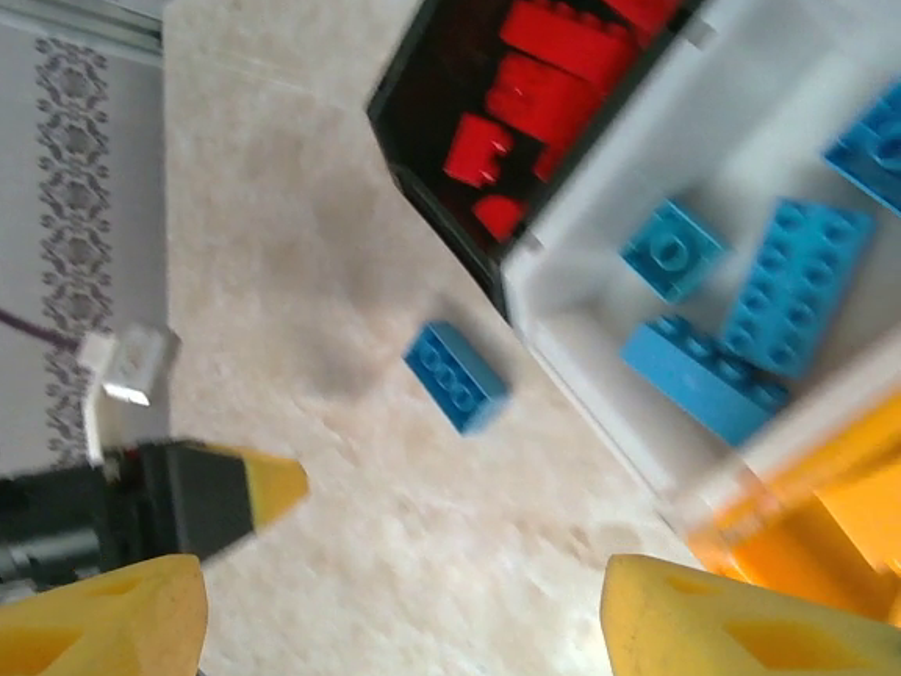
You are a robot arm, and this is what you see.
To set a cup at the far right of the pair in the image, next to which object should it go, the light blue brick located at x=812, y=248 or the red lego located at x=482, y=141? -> the light blue brick
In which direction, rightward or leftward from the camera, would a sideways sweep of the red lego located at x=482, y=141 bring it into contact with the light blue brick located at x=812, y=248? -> rightward
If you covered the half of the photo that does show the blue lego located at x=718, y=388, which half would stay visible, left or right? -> left
